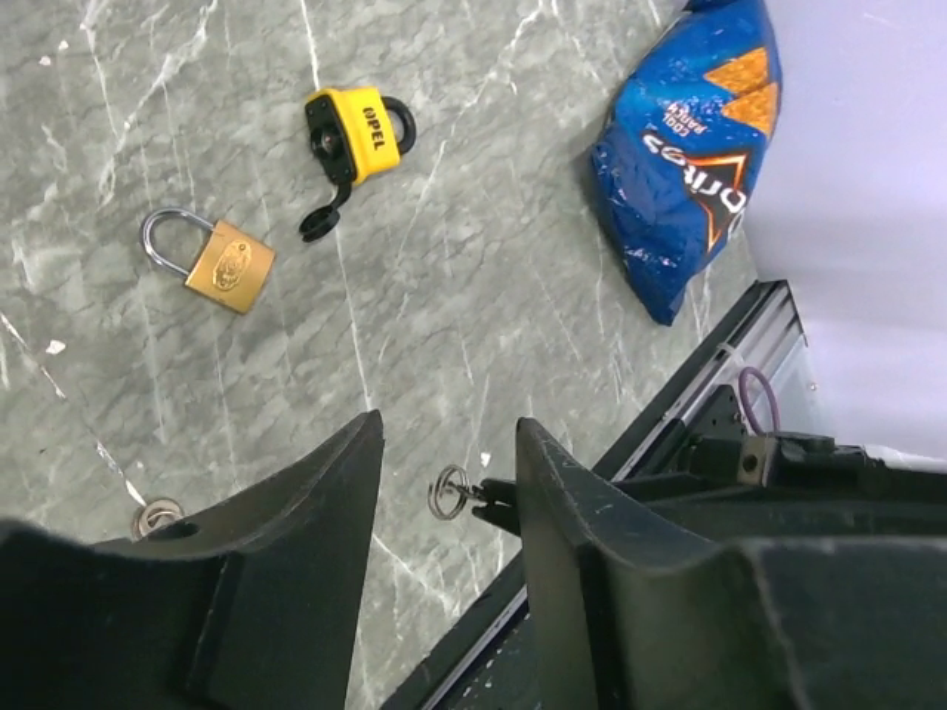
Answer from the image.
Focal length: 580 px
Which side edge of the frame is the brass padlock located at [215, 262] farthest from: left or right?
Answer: right
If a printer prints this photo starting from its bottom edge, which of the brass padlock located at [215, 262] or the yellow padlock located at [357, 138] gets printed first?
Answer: the brass padlock
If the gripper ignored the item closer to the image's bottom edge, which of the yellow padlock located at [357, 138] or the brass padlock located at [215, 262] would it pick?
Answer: the yellow padlock
